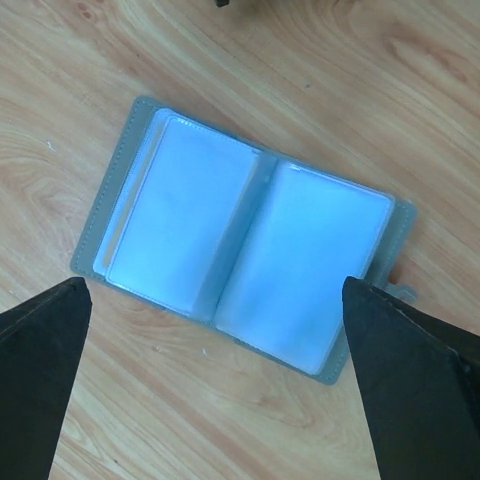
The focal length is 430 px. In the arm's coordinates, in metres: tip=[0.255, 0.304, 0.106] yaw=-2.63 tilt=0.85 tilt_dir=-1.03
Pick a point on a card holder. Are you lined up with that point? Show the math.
Card holder: pixel (230, 234)
Spot straight below the gripper: (211, 267)
Gap right in the picture ≈ 0.010 m
Gap up in the picture ≈ 0.017 m
Picture right, in the arm's axes = (cos(yaw), sin(yaw)) = (cos(-2.63), sin(-2.63)) = (-0.872, -0.490)
Picture up, in the arm's axes = (-sin(yaw), cos(yaw)) = (0.490, -0.872)
Move = gap right × picture right + gap up × picture up = 0.010 × (-0.872, -0.490) + 0.017 × (0.490, -0.872) = (0.000, -0.020) m
Goal = tip + move = (0.255, 0.304) + (0.000, -0.020) = (0.255, 0.284) m
Distance to move = √(0.000² + (-0.020)²) = 0.02000 m
Lined up (within 0.02 m)? 0.02000 ≥ 0.02, so no
